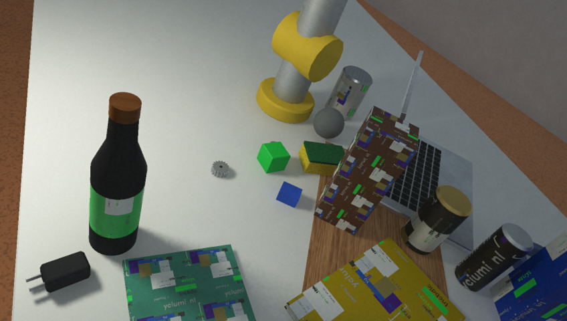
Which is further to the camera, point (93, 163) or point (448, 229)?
point (448, 229)

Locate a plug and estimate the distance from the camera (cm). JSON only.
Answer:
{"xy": [62, 272], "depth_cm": 45.9}

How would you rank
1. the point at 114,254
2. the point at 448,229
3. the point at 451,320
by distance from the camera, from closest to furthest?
the point at 114,254 < the point at 451,320 < the point at 448,229

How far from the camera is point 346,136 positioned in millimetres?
904

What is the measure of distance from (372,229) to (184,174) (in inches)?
13.43

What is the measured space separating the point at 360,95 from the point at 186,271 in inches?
21.94

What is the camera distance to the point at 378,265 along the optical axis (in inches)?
25.29

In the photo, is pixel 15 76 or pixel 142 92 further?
pixel 15 76

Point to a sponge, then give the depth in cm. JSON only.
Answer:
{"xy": [320, 158], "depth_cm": 75.2}

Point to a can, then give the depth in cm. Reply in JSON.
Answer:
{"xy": [436, 219], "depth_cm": 65.1}

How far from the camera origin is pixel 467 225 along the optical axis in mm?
796

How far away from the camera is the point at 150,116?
73.5cm

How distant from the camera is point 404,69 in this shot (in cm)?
129.5

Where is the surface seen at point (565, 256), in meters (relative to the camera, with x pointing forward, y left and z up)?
(0.583, -0.412, -0.140)

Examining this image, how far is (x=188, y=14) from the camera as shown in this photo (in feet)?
3.508

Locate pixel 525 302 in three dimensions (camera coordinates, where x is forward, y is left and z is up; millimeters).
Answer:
(627, -380, -223)

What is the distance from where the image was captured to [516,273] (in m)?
0.659

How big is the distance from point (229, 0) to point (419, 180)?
795 millimetres

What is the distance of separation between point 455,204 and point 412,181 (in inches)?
7.88

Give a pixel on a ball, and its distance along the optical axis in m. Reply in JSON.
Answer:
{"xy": [328, 123], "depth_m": 0.820}

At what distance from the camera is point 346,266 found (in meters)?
0.620
